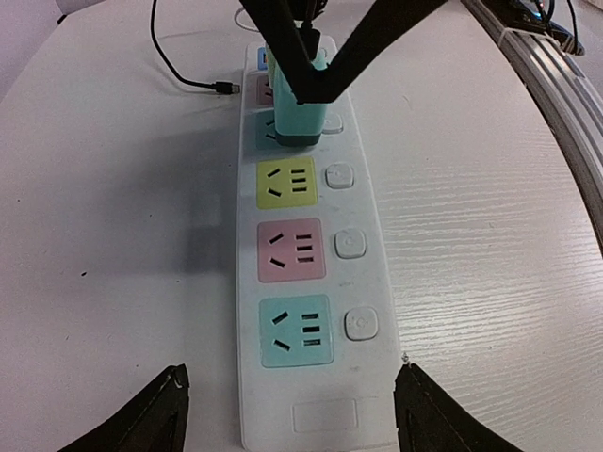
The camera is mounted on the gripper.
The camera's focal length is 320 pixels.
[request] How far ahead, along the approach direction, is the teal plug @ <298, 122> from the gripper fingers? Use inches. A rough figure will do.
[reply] 5 in
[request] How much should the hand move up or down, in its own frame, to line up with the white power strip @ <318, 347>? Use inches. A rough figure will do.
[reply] down 1 in
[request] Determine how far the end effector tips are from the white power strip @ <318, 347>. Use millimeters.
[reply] 50 mm
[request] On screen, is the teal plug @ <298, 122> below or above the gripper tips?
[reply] above
